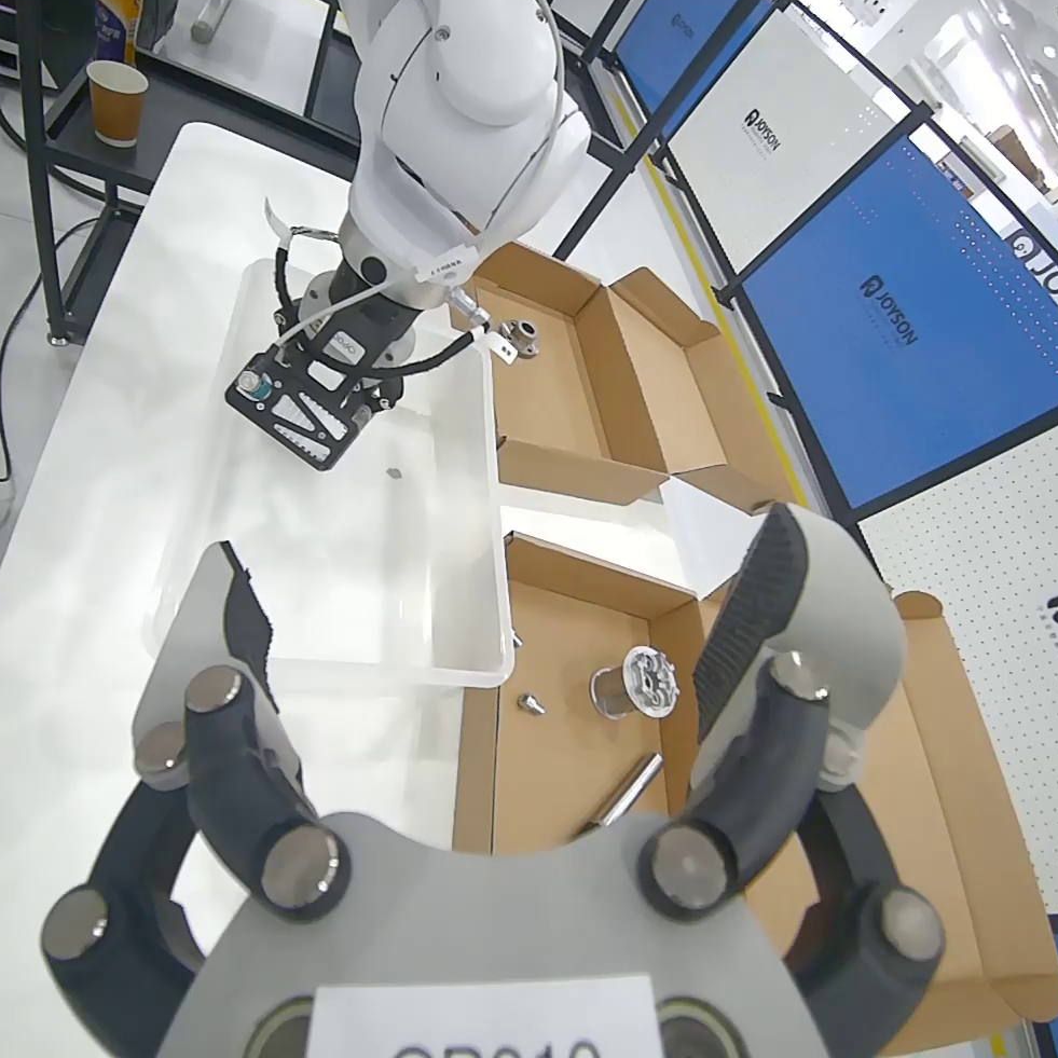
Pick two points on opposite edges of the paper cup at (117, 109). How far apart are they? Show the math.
Real size ≈ 10.4 cm
Opposite edges: (117, 62), (117, 146)
Apparent size = 146 - 62 = 84 px
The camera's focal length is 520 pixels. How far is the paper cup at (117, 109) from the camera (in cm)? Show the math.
Distance from the camera = focal length · real size / apparent size = 520 · 10.4 / 84 = 64.4 cm
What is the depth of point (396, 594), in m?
0.391
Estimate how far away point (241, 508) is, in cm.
36.0
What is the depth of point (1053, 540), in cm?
153.0
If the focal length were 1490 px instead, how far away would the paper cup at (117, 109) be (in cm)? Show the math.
Distance from the camera = focal length · real size / apparent size = 1490 · 10.4 / 84 = 184.5 cm
